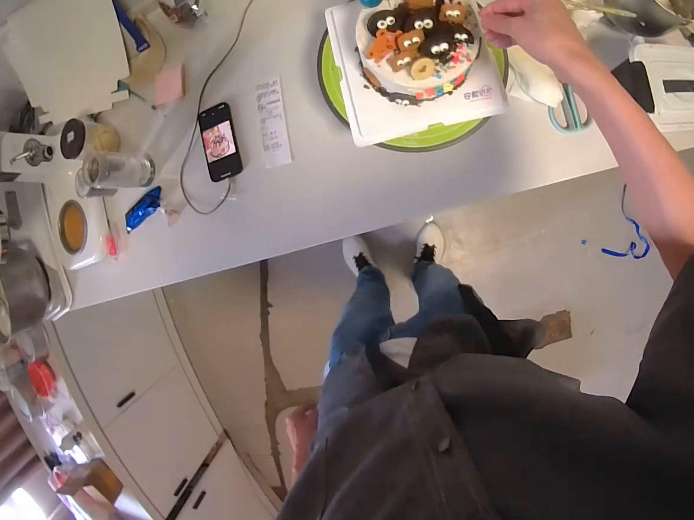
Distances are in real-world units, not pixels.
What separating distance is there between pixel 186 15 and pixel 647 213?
2.738 ft

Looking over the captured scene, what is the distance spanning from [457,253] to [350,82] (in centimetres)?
108.7

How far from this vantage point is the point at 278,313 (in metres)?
1.60

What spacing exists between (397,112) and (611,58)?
59.8 centimetres

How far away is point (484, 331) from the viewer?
1.660 ft

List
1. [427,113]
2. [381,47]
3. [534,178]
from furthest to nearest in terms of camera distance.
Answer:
[534,178]
[427,113]
[381,47]

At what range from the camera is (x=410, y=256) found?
1386mm

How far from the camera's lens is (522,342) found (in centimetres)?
46.9

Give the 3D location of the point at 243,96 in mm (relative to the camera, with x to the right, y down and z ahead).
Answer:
(-215, -308, 643)

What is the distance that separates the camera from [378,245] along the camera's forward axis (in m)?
1.39

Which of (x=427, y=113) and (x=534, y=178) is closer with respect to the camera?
(x=427, y=113)

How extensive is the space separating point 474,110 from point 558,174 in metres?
0.27

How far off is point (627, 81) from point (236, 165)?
0.75 meters

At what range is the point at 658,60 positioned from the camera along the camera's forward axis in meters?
0.38

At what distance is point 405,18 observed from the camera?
14.73 inches

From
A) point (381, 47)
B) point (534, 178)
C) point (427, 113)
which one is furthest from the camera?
point (534, 178)

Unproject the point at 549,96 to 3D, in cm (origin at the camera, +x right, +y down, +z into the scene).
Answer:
(36.4, -30.0, 54.5)

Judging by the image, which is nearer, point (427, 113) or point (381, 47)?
point (381, 47)

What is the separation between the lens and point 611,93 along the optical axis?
232 millimetres

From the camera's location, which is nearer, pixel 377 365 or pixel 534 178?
pixel 377 365

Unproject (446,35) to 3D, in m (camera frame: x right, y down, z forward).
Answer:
(0.112, -0.275, 0.372)

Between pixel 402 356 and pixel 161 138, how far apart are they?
2.112ft

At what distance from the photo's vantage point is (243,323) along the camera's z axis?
1.58 m
